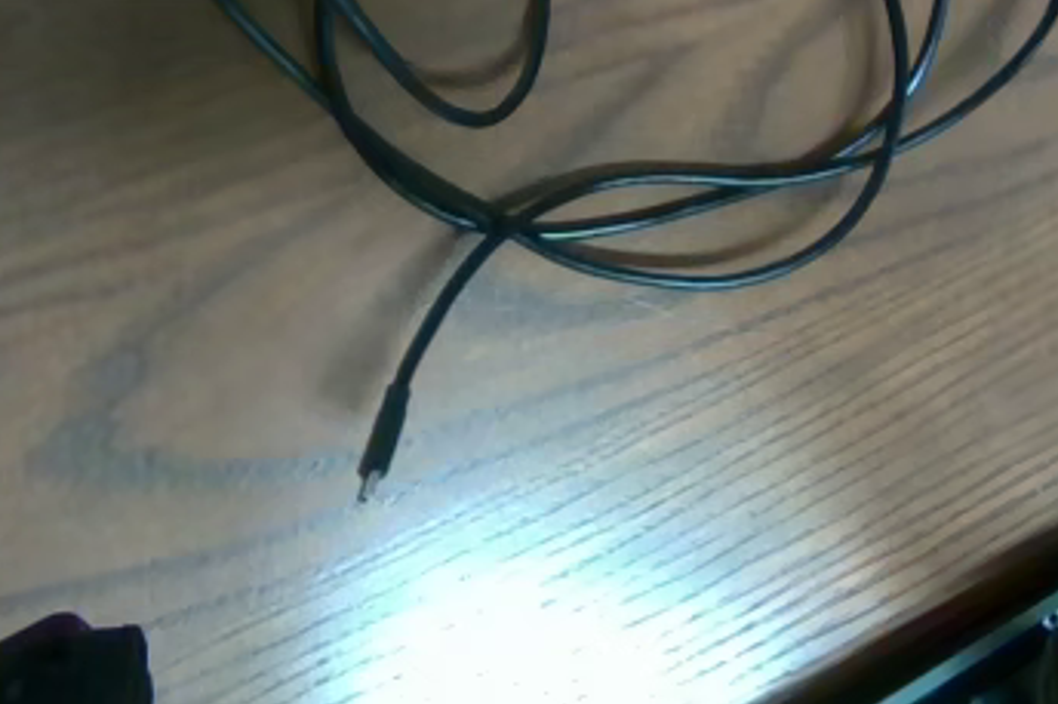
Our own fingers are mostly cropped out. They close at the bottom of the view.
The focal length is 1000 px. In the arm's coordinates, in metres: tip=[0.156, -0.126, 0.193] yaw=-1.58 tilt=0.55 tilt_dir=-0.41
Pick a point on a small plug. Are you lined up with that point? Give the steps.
Small plug: at (385, 435)
Spot straight below the gripper: (431, 469)
Error right in the image ≈ -0.013 m
Error up in the image ≈ 0.010 m
Image right, in the arm's axes = (cos(yaw), sin(yaw)) = (cos(-1.58), sin(-1.58)) = (-0.009, -1.000)
Image up, in the arm's axes = (-sin(yaw), cos(yaw)) = (1.000, -0.009)
Move = error right · image right + error up · image up = -0.013 · (-0.009, -1.000) + 0.010 · (1.000, -0.009) = (0.010, 0.013) m
New position = tip + move = (0.156, -0.126) + (0.010, 0.013) = (0.166, -0.113) m
Length of the move = √(0.010² + 0.013²) = 0.016 m
Lined up (within 0.02 m)? 0.016 < 0.02, so yes
